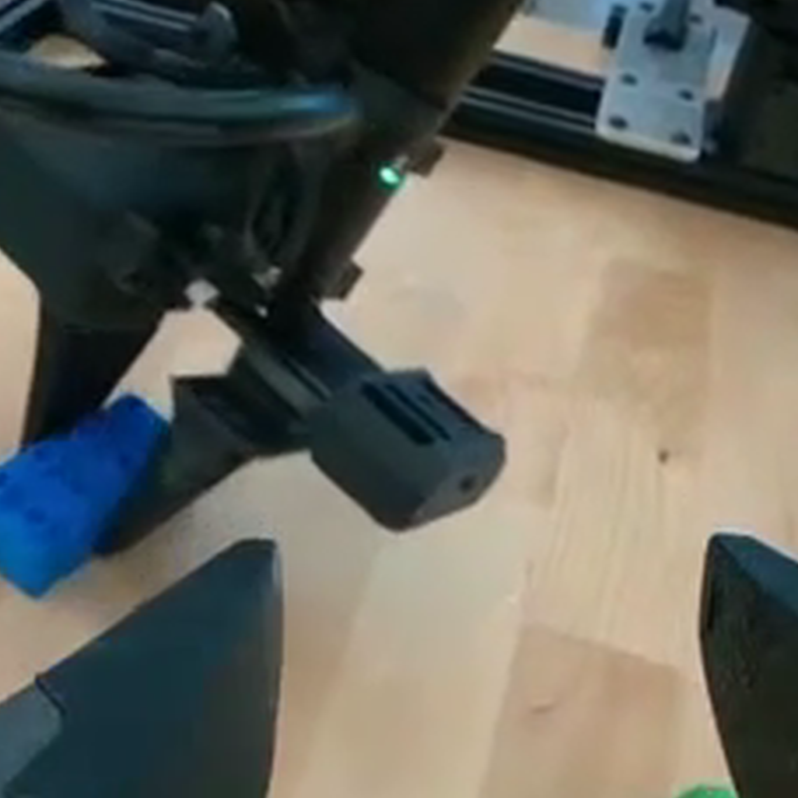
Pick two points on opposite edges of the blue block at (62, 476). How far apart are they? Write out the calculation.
Actual span ≈ 3.1 cm
Endpoints: (39, 445), (102, 529)
Span in pixels = sqrt((102 - 39)^2 + (529 - 445)^2) = 105 px
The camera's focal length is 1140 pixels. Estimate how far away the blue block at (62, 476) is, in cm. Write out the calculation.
Distance = focal length * actual span / span in pixels = 1140 * 3.1 / 105 = 33.7 cm
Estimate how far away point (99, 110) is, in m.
0.20
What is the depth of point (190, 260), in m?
0.25
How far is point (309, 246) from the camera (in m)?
0.26
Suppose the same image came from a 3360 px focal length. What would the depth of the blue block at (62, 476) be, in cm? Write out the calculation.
Distance = focal length * actual span / span in pixels = 3360 * 3.1 / 105 = 99.2 cm
